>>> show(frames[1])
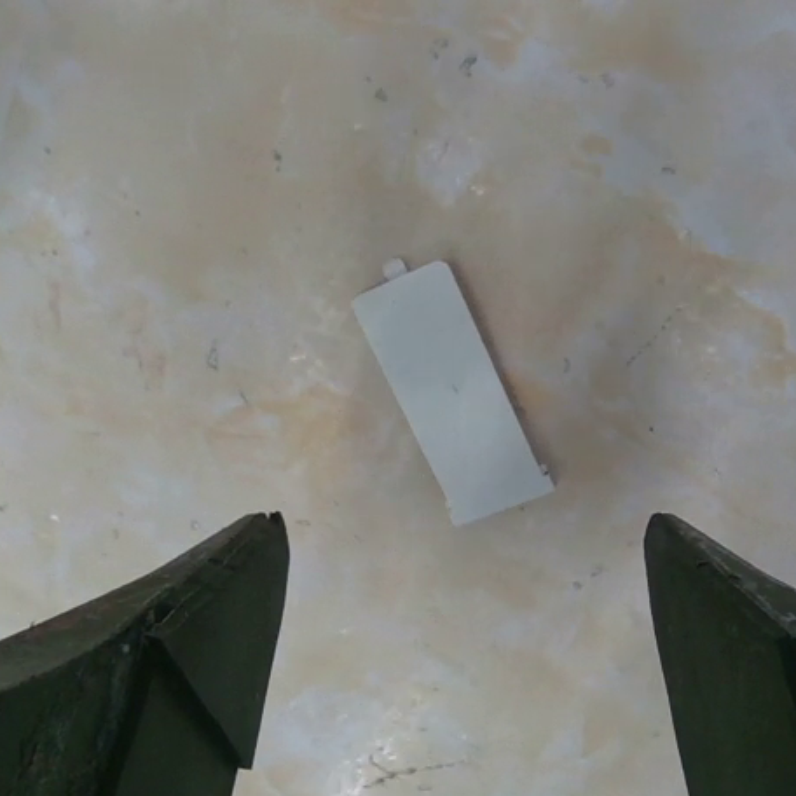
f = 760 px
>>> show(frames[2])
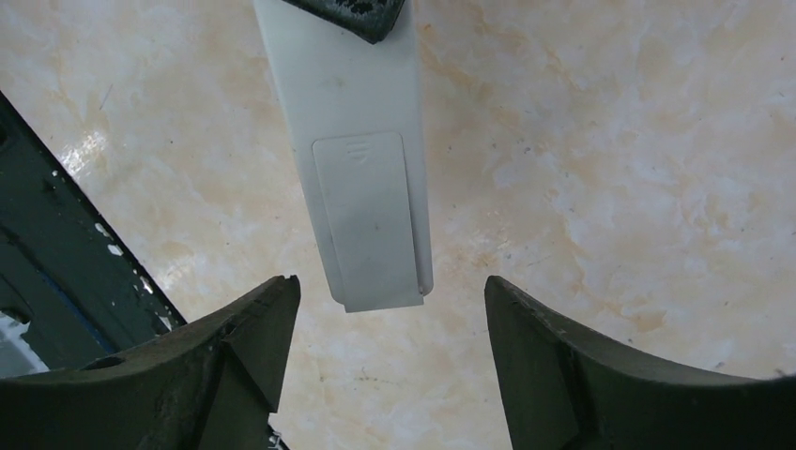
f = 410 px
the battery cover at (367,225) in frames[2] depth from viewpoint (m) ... 0.12
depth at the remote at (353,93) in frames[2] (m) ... 0.10
